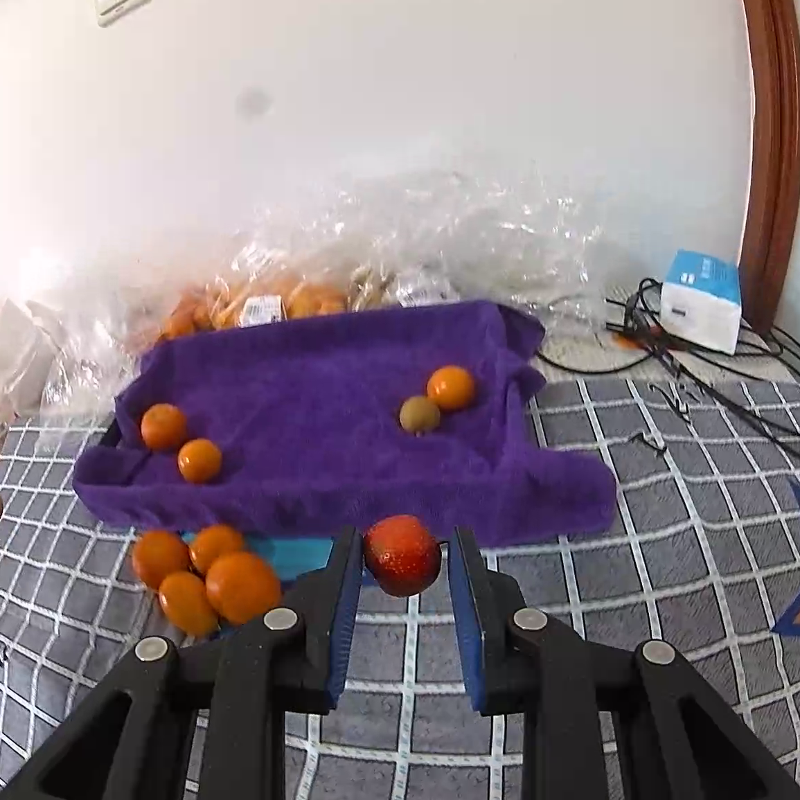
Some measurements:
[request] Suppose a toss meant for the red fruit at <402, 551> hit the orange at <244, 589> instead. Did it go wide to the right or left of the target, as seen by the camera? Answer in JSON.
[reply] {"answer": "left"}
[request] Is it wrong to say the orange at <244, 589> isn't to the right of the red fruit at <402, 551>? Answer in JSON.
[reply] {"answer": "no"}
